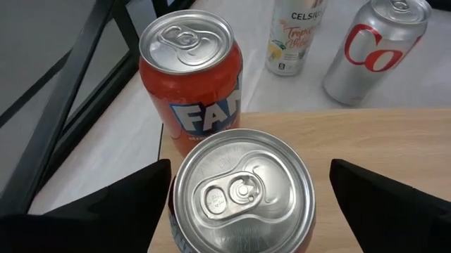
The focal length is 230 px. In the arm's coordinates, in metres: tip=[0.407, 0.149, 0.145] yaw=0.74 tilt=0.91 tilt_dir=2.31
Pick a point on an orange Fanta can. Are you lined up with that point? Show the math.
Orange Fanta can: pixel (190, 77)
Spot straight below the gripper: (248, 168)
Gap right in the image ≈ -0.029 m
Gap up in the image ≈ 0.047 m
Image right, in the arm's axes = (cos(yaw), sin(yaw)) = (cos(0.74), sin(0.74)) = (0.738, 0.674)
Image up, in the arm's axes = (-sin(yaw), cos(yaw)) = (-0.674, 0.738)
Move = gap right * image right + gap up * image up = -0.029 * (0.738, 0.674) + 0.047 * (-0.674, 0.738) = (-0.053, 0.015) m
Target = tip + move = (0.407, 0.149) + (-0.053, 0.015) = (0.354, 0.164) m
Distance to move = sqrt((-0.053)^2 + 0.015^2) = 0.055 m
Lined up (within 0.02 m)? 0.055 >= 0.02, so no
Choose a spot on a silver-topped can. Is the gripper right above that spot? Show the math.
Silver-topped can: pixel (242, 193)
Spot straight below the gripper: (248, 168)
Gap right in the image ≈ -0.004 m
Gap up in the image ≈ -0.016 m
Image right, in the arm's axes = (cos(yaw), sin(yaw)) = (cos(0.74), sin(0.74)) = (0.738, 0.674)
Image up, in the arm's axes = (-sin(yaw), cos(yaw)) = (-0.674, 0.738)
Move = gap right * image right + gap up * image up = -0.004 * (0.738, 0.674) + (-0.016) * (-0.674, 0.738) = (0.008, -0.015) m
Target = tip + move = (0.407, 0.149) + (0.008, -0.015) = (0.415, 0.134) m
Distance to move = sqrt(0.008^2 + (-0.015)^2) = 0.017 m
Lined up (within 0.02 m)? 0.017 < 0.02, so yes
